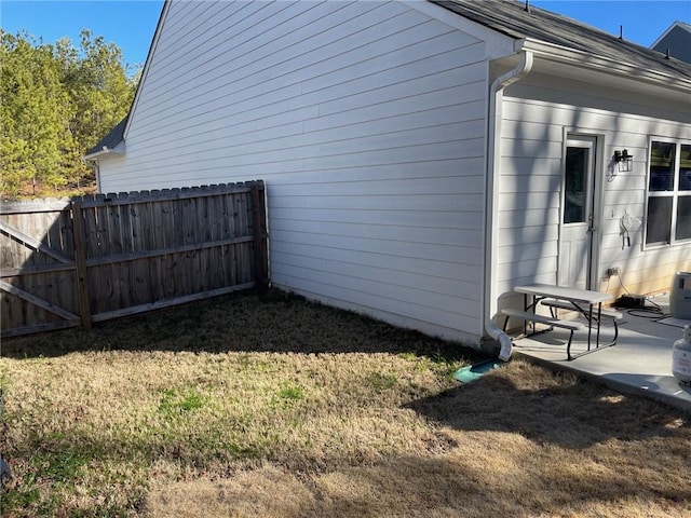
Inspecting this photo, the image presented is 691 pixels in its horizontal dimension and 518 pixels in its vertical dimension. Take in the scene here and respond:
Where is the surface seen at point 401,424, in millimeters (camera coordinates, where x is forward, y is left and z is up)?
(3508, -398, -1186)

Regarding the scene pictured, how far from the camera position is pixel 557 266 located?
5.40m

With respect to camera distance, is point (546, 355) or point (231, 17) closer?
point (546, 355)

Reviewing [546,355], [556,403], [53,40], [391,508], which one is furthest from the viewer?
[53,40]

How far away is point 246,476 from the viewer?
2.88 m

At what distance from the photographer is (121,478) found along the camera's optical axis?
2877mm

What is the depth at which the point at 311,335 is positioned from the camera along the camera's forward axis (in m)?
5.69

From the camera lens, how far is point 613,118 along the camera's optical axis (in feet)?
19.0

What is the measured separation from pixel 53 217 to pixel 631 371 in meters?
6.30

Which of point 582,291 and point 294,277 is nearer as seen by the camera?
point 582,291

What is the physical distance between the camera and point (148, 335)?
5.91m

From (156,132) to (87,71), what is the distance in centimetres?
2299

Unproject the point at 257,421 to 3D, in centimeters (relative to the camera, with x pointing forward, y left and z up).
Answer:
(359, 64, -119)

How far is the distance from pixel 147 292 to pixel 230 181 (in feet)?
9.60

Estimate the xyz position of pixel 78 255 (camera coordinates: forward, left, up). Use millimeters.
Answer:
(6039, 3292, 47)

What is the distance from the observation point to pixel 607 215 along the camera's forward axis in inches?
234

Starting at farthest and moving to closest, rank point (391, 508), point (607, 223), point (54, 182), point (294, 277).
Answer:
1. point (54, 182)
2. point (294, 277)
3. point (607, 223)
4. point (391, 508)

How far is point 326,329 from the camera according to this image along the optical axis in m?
5.84

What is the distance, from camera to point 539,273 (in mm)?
5227

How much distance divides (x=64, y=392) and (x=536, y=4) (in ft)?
30.6

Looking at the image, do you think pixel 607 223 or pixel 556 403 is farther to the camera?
pixel 607 223

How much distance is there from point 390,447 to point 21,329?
4814 millimetres

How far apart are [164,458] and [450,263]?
319cm
